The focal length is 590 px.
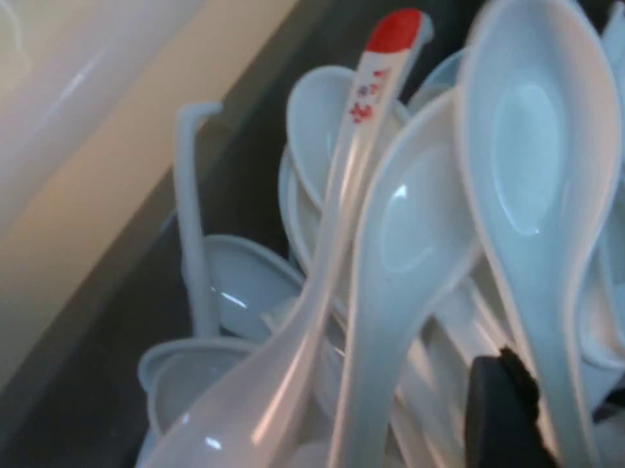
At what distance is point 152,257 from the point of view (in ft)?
0.712

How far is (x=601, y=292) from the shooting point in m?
0.163

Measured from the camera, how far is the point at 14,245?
0.203 meters

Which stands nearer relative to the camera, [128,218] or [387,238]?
[387,238]

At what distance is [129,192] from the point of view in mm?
224

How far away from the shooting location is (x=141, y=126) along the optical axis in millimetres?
217

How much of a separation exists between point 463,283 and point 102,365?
5.19 inches

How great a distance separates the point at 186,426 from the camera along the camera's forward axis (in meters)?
0.177

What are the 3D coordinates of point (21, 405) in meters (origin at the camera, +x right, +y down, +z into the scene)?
(-0.096, 0.057, 0.204)

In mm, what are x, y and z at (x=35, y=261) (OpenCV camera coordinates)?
(-95, 10, 213)

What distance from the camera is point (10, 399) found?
0.674 feet

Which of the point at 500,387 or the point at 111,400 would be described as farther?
the point at 111,400

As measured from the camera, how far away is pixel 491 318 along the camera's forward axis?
16.5 centimetres

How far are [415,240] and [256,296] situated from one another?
61 mm

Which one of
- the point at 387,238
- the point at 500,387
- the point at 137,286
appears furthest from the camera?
the point at 137,286

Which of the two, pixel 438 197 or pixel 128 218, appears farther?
pixel 128 218

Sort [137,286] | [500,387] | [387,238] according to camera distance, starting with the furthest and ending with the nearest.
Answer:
[137,286] > [387,238] > [500,387]

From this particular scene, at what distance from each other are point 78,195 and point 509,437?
176mm

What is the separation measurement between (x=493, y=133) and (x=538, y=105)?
1.7 centimetres

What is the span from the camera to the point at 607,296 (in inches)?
6.34

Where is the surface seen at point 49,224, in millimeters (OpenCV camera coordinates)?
(-89, -3, 208)

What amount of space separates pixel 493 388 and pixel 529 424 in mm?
10
